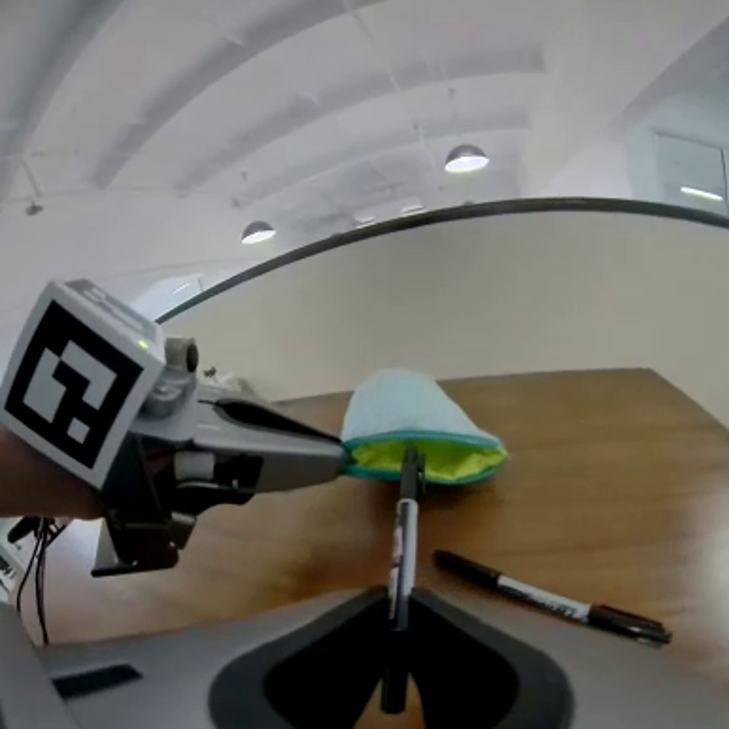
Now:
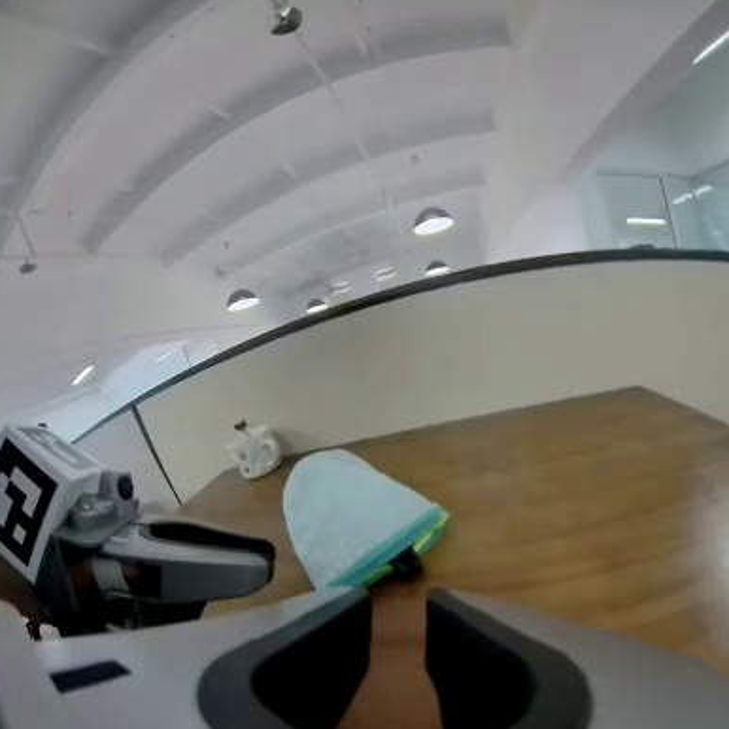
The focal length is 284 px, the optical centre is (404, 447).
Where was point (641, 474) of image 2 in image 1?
[603, 492]
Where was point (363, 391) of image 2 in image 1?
[328, 342]
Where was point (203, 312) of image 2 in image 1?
[218, 244]
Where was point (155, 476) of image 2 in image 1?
hidden
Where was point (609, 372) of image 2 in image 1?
[614, 348]
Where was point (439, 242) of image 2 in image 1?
[473, 182]
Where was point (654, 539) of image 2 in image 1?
[576, 595]
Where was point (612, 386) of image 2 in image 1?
[617, 364]
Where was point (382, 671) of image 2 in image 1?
hidden
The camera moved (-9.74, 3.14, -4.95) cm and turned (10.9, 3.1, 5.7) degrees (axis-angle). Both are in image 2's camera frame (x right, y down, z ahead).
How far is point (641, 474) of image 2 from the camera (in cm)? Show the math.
In image 1: (603, 492)
Lens distortion: too large to triangulate
Estimated depth ≈ 25.8 cm
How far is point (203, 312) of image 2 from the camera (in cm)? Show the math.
In image 1: (218, 244)
Lens distortion: too large to triangulate
Estimated depth ≈ 402.6 cm
